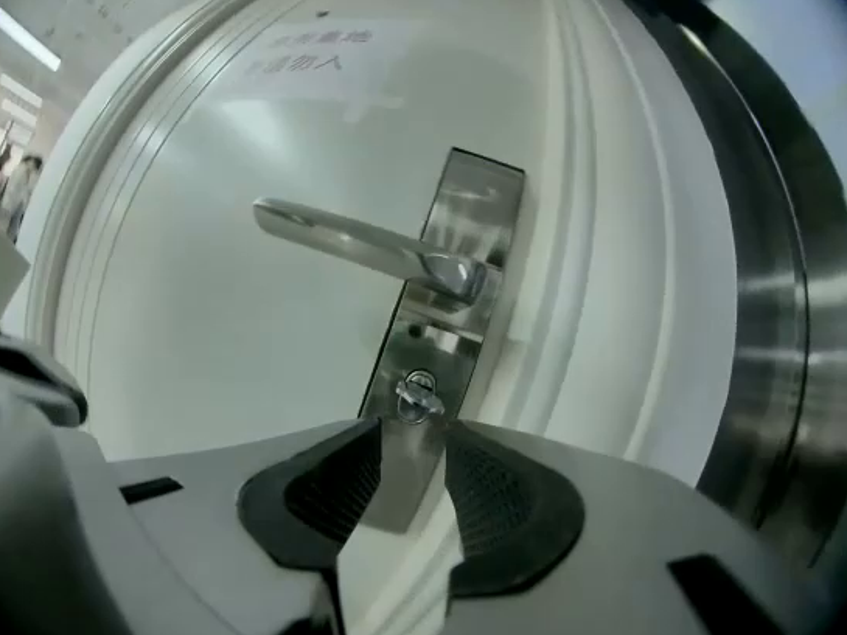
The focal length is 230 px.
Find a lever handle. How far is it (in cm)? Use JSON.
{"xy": [375, 247], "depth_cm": 11.2}
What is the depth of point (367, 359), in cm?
17.3
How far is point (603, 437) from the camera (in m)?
0.115
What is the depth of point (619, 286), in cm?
12.9
